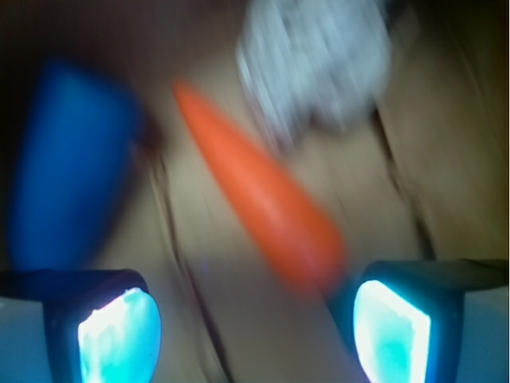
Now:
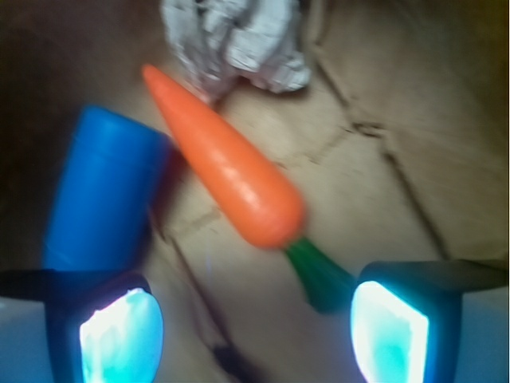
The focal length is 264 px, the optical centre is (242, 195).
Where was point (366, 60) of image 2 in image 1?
[422, 115]
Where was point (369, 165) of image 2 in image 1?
[396, 221]
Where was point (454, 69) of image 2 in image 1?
[499, 145]
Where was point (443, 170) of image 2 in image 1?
[462, 242]
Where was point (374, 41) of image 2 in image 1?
[435, 97]
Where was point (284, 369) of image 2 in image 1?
out of view
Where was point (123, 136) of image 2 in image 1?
moved
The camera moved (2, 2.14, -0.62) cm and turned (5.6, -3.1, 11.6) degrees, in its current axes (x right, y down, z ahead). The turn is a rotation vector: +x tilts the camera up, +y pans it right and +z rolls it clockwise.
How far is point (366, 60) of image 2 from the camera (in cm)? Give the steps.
In image 1: (422, 115)
Lens distortion: too large to triangulate
Estimated depth: about 11.4 cm
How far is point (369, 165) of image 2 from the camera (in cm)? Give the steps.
In image 1: (396, 221)
Lens distortion: small
Without the rotation = (396, 221) rotated by (-5.6, 3.1, -11.6) degrees = (422, 214)
Shift in x = 422 - 369 = 53 px
Pixels from centre = 422 - 242 = 180 px
Depth = (focal length * move right - pixels from centre * move ahead) / shift = (264 * 2 - 180 * (-0.62)) / 53 = (528 - (-111.6)) / 53 = 639.6 / 53 = 12.1 cm
